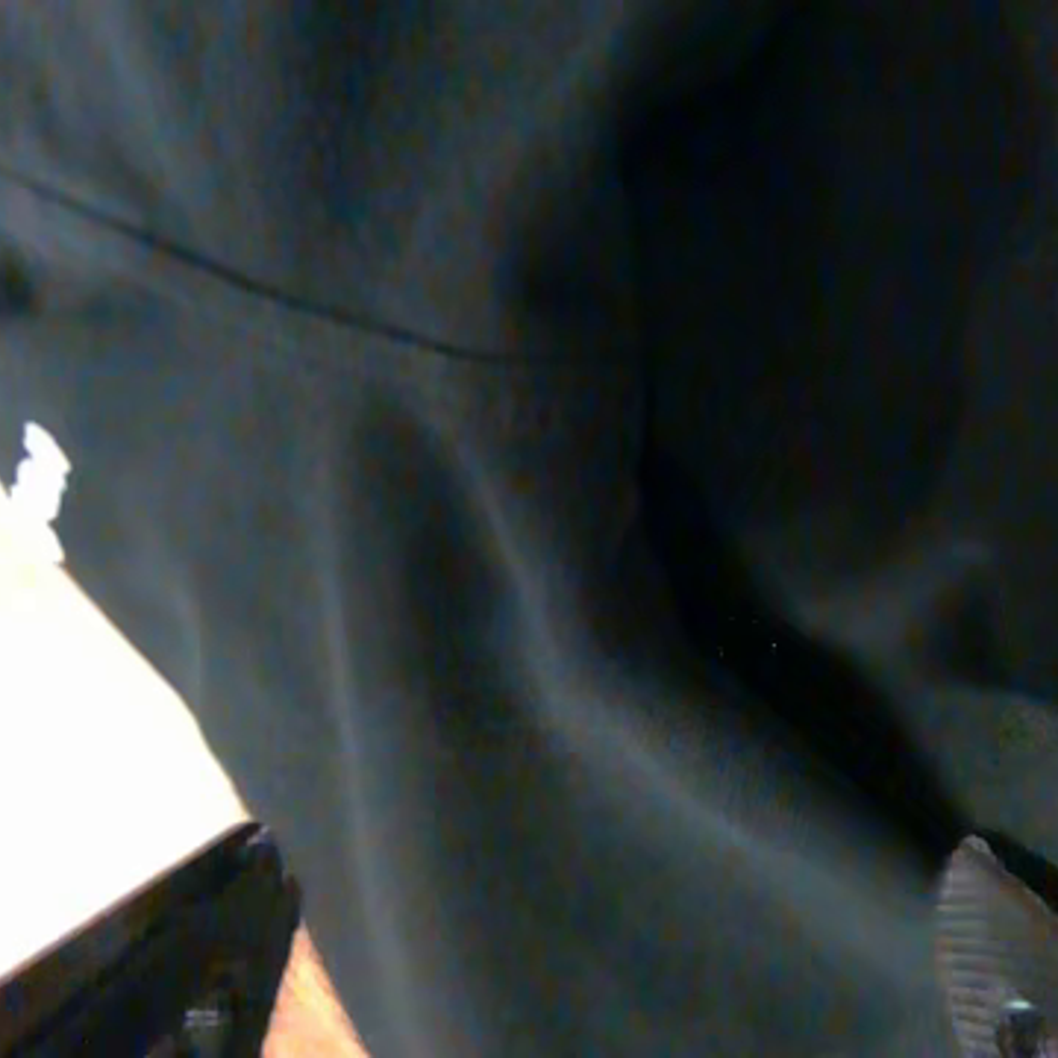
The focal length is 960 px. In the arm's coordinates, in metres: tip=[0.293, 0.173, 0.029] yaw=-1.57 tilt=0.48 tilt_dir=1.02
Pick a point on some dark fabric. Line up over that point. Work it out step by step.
Dark fabric: pixel (803, 427)
Spot straight below the gripper: (698, 774)
Gap right in the picture ≈ 0.009 m
Gap up in the picture ≈ 0.042 m
Picture right, in the arm's axes = (cos(yaw), sin(yaw)) = (cos(-1.57), sin(-1.57)) = (0.001, -1.000)
Picture up, in the arm's axes = (-sin(yaw), cos(yaw)) = (1.000, 0.001)
Move = gap right × picture right + gap up × picture up = 0.009 × (0.001, -1.000) + 0.042 × (1.000, 0.001) = (0.042, -0.009) m
New position = tip + move = (0.293, 0.173) + (0.042, -0.009) = (0.335, 0.164) m
Distance to move = √(0.042² + (-0.009)²) = 0.043 m
Lined up before the move (within 0.02 m)? 0.043 ≥ 0.02, so no
